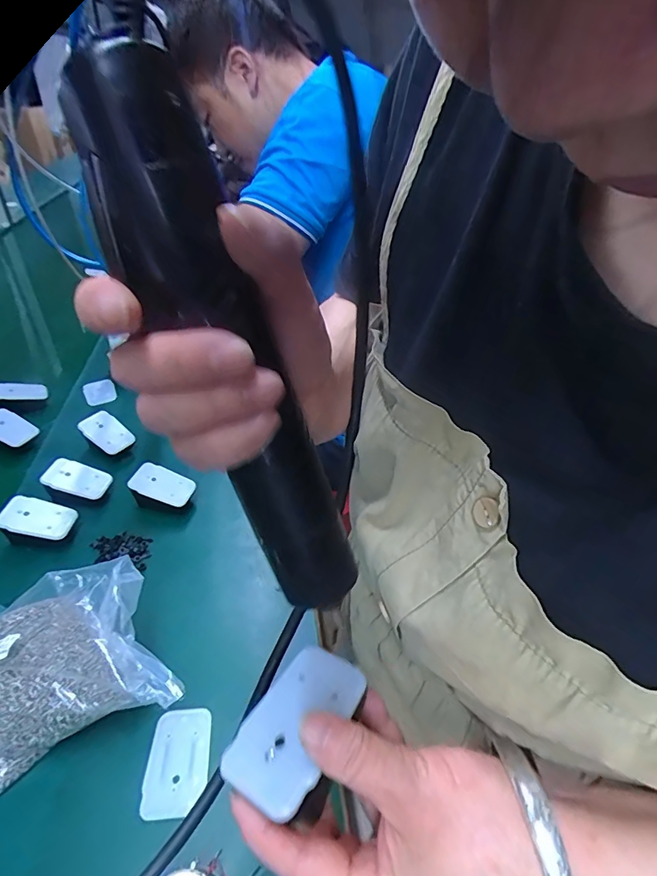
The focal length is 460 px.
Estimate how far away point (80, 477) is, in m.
0.549
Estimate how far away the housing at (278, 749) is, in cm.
21.7
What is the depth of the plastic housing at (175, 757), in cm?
35.2
